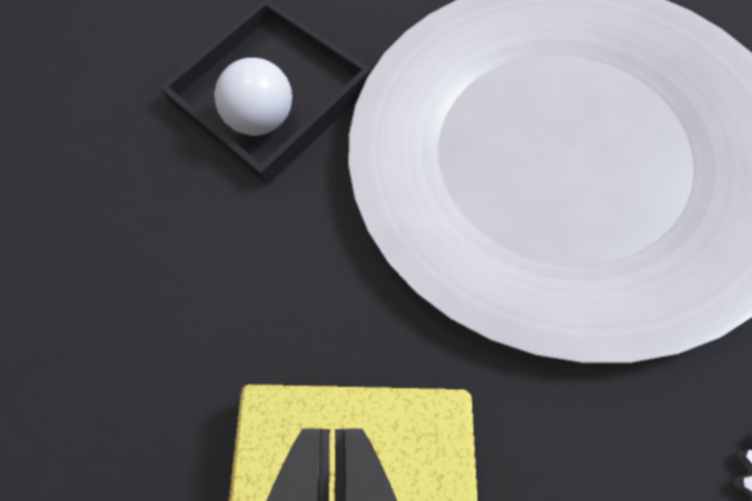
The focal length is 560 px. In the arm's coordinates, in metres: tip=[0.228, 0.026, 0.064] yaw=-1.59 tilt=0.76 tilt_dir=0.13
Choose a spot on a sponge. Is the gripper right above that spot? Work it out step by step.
Sponge: pixel (394, 424)
Spot straight below the gripper: (364, 448)
Gap right in the picture ≈ 0.013 m
Gap up in the picture ≈ 0.009 m
Picture right, in the arm's axes = (cos(yaw), sin(yaw)) = (cos(-1.59), sin(-1.59)) = (-0.019, -1.000)
Picture up, in the arm's axes = (-sin(yaw), cos(yaw)) = (1.000, -0.019)
Move = gap right * picture right + gap up * picture up = 0.013 * (-0.019, -1.000) + 0.009 * (1.000, -0.019) = (0.009, -0.013) m
Target = tip + move = (0.228, 0.026) + (0.009, -0.013) = (0.237, 0.013) m
Length of the move = sqrt(0.009^2 + (-0.013)^2) = 0.016 m
Lined up (within 0.02 m)? 0.016 < 0.02, so yes
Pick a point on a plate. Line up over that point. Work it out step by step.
Plate: pixel (566, 169)
Spot straight below the gripper: (364, 448)
Gap right in the picture ≈ 0.106 m
Gap up in the picture ≈ 0.134 m
Picture right, in the arm's axes = (cos(yaw), sin(yaw)) = (cos(-1.59), sin(-1.59)) = (-0.019, -1.000)
Picture up, in the arm's axes = (-sin(yaw), cos(yaw)) = (1.000, -0.019)
Move = gap right * picture right + gap up * picture up = 0.106 * (-0.019, -1.000) + 0.134 * (1.000, -0.019) = (0.132, -0.109) m
Target = tip + move = (0.228, 0.026) + (0.132, -0.109) = (0.360, -0.083) m
Length of the move = sqrt(0.132^2 + (-0.109)^2) = 0.171 m
Lined up to begin with (within 0.02 m)? 0.171 >= 0.02, so no
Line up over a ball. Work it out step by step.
Ball: pixel (252, 96)
Spot straight below the gripper: (364, 448)
Gap right in the picture ≈ -0.055 m
Gap up in the picture ≈ 0.169 m
Picture right, in the arm's axes = (cos(yaw), sin(yaw)) = (cos(-1.59), sin(-1.59)) = (-0.019, -1.000)
Picture up, in the arm's axes = (-sin(yaw), cos(yaw)) = (1.000, -0.019)
Move = gap right * picture right + gap up * picture up = -0.055 * (-0.019, -1.000) + 0.169 * (1.000, -0.019) = (0.170, 0.052) m
Target = tip + move = (0.228, 0.026) + (0.170, 0.052) = (0.398, 0.078) m
Length of the move = sqrt(0.170^2 + 0.052^2) = 0.178 m
Lined up to begin with (within 0.02 m)? 0.178 >= 0.02, so no
